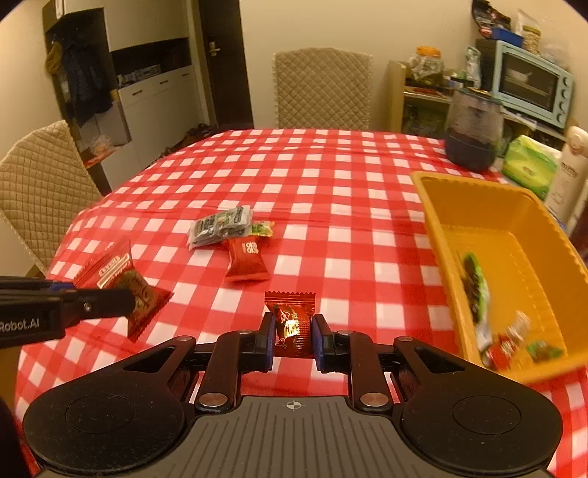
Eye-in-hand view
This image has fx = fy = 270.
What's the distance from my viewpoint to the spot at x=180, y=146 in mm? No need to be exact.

The depth is 2484 mm.

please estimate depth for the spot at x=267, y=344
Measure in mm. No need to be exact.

About 95 mm from the camera.

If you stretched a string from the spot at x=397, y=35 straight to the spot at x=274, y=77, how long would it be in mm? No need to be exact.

Straight line: 642 mm.

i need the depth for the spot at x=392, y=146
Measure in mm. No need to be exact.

Roughly 537 mm from the viewpoint.

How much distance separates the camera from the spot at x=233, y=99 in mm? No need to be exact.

Roughly 2784 mm from the viewpoint.

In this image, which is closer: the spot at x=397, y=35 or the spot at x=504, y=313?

The spot at x=504, y=313 is in front.

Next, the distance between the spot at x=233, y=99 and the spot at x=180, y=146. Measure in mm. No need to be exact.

My estimate is 876 mm.

